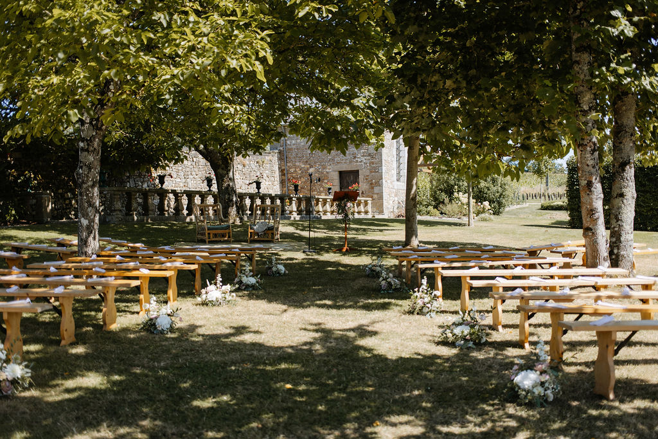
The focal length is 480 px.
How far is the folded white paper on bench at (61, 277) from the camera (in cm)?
528.9
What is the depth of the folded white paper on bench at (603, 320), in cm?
355.3
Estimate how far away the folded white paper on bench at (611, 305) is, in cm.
416.4
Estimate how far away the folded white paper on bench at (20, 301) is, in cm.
414.8
